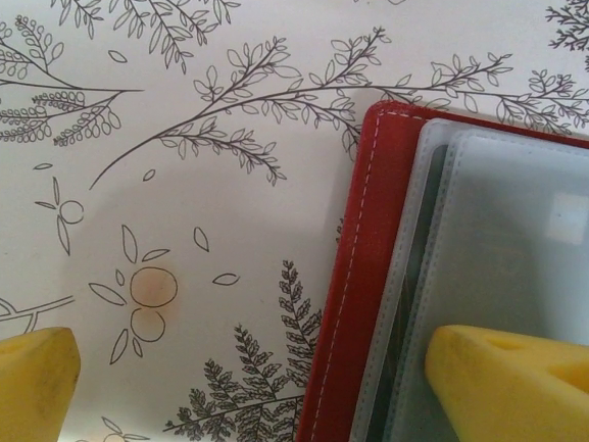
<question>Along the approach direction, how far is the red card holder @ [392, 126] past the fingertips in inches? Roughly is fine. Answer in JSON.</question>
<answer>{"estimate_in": 1}</answer>
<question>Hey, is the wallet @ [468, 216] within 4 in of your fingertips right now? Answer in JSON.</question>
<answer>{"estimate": true}</answer>
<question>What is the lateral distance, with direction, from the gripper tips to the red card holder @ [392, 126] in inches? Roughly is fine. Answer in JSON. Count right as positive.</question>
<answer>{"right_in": 1}</answer>
